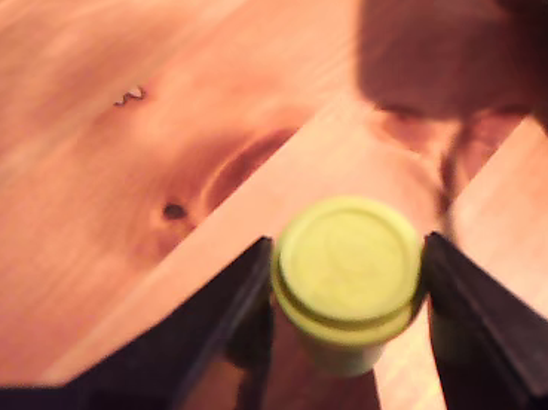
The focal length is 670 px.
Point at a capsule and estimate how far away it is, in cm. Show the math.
Location: (348, 268)
Endpoints: (287, 225), (405, 329)
Apparent size = sqrt((405 - 287)^2 + (329 - 225)^2) = 157 px
Real size: about 2.8 cm
Distance = focal length * real size / apparent size = 670 * 2.8 / 157 = 11.9 cm
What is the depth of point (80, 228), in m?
0.177
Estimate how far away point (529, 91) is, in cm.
20.8
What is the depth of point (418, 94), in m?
0.206
